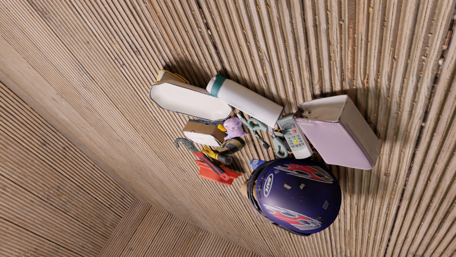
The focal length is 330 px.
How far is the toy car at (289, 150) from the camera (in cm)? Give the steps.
Edges: (272, 131), (317, 157)
Actual span across the line of sight ≈ 15.9 cm
Span in pixels = sqrt((317 - 272)^2 + (157 - 131)^2) = 52 px
Depth = focal length * actual span / span in pixels = 330 * 15.9 / 52 = 100.9 cm
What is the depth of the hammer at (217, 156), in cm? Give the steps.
Edges: (202, 148), (232, 162)
Actual span across the line of sight ≈ 13.1 cm
Span in pixels = sqrt((232 - 202)^2 + (162 - 148)^2) = 33 px
Depth = focal length * actual span / span in pixels = 330 * 13.1 / 33 = 131.0 cm
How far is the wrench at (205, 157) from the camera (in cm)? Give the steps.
Edges: (175, 140), (229, 177)
Actual span across the line of sight ≈ 26.8 cm
Span in pixels = sqrt((229 - 175)^2 + (177 - 140)^2) = 65 px
Depth = focal length * actual span / span in pixels = 330 * 26.8 / 65 = 136.1 cm
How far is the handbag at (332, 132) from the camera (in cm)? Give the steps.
Edges: (316, 99), (364, 169)
Actual span across the line of sight ≈ 21.5 cm
Span in pixels = sqrt((364 - 316)^2 + (169 - 99)^2) = 85 px
Depth = focal length * actual span / span in pixels = 330 * 21.5 / 85 = 83.5 cm
